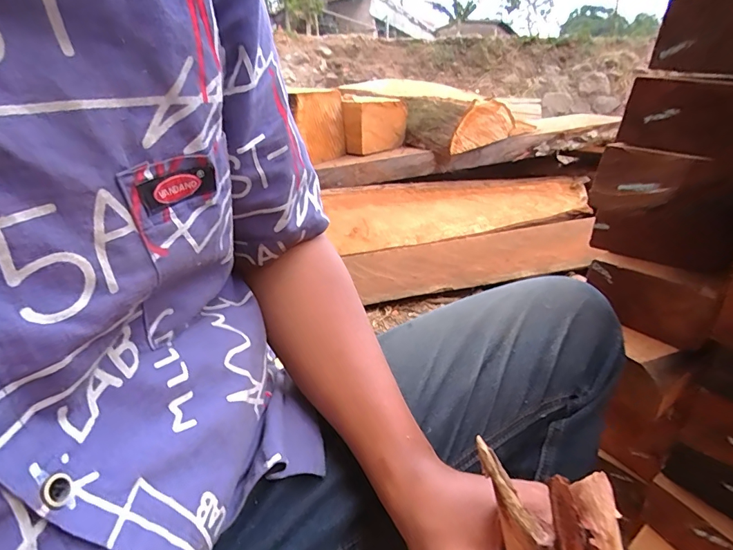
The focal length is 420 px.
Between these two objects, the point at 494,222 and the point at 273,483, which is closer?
the point at 273,483

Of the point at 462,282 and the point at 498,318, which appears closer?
the point at 498,318

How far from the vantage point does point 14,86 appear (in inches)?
5.55

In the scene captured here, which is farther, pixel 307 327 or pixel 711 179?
pixel 711 179

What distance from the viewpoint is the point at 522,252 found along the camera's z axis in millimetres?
1631

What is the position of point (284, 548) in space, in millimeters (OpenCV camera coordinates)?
(-51, 170, 262)

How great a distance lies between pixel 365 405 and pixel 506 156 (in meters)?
1.817

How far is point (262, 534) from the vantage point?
0.255 meters

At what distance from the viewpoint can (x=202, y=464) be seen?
20.9 centimetres

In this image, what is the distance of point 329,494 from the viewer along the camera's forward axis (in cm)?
28.5

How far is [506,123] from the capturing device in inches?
70.15

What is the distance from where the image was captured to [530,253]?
1621mm

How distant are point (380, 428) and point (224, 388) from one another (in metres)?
0.103

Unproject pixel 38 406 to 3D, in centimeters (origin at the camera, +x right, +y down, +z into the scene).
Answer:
(-12.3, 4.9, 15.9)

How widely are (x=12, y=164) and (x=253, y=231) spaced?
0.156 m

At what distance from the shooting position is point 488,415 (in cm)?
32.8

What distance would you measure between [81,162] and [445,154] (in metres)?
1.644

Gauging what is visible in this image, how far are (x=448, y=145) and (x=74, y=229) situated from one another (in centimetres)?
165.4

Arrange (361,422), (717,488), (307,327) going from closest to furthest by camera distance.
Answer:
(361,422) < (307,327) < (717,488)

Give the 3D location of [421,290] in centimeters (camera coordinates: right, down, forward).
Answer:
(20.6, 5.7, 156.3)

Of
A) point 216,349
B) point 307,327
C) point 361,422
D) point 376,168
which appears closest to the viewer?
point 216,349

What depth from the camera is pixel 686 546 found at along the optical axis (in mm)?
460

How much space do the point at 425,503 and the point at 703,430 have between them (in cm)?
36.9
